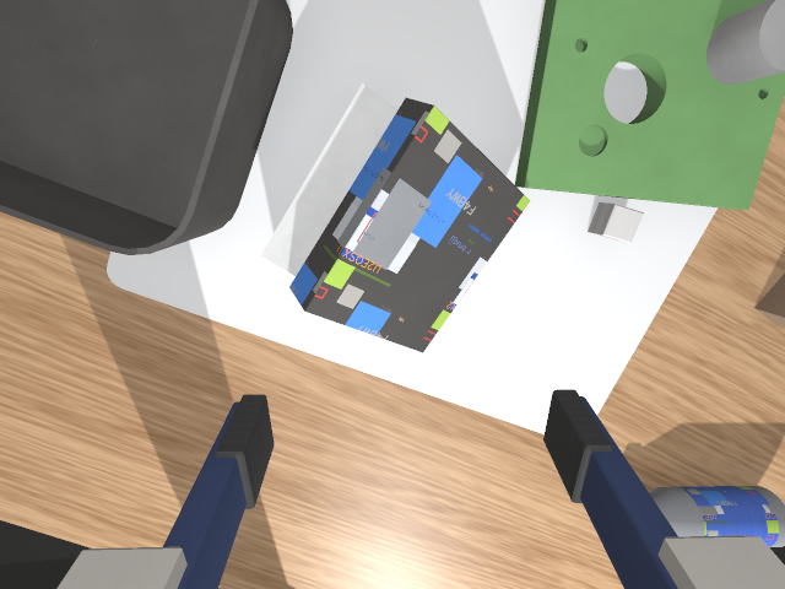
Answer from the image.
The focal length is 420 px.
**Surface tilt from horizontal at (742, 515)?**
about 44 degrees

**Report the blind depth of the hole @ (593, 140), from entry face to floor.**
about 0.005 m

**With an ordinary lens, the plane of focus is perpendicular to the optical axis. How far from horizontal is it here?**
about 16 degrees

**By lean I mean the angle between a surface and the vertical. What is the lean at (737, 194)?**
about 90 degrees

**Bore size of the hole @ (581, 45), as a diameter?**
about 0.009 m

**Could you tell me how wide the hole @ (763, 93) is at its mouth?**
about 0.008 m

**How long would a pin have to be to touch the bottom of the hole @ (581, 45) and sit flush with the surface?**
about 0.006 m

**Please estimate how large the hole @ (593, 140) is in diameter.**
about 0.023 m

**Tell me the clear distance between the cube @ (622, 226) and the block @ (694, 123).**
about 0.006 m

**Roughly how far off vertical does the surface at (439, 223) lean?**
about 60 degrees

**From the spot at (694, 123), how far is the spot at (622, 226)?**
about 0.091 m

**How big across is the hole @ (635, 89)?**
about 0.048 m

